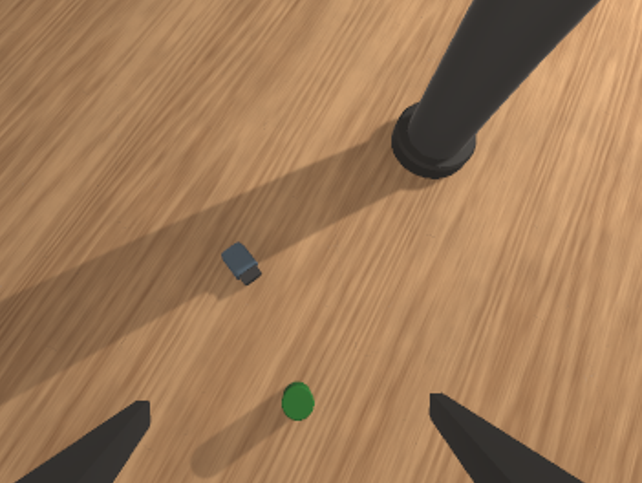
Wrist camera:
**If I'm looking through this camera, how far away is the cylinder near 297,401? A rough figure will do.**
Depth: 26 centimeters.

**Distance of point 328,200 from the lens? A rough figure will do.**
Roughly 37 centimeters.

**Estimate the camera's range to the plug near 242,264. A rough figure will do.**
Roughly 32 centimeters.

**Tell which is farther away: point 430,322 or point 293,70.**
Looks like point 293,70.

